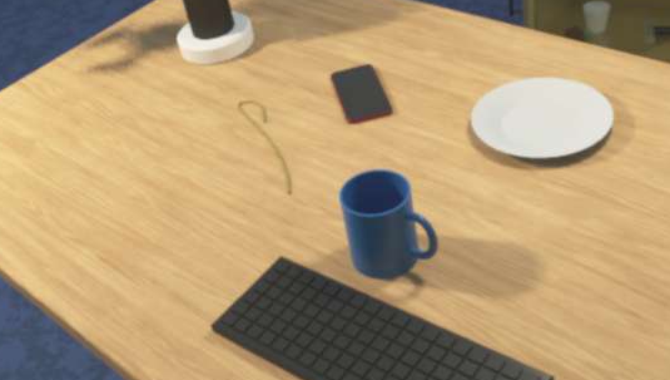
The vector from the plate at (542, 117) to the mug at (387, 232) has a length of 1.2 feet.
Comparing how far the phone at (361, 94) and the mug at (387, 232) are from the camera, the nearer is the mug.
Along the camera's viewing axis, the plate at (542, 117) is 4.0 feet out.
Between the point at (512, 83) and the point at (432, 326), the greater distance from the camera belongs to the point at (512, 83).
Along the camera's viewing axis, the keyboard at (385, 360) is 3.1 feet out.
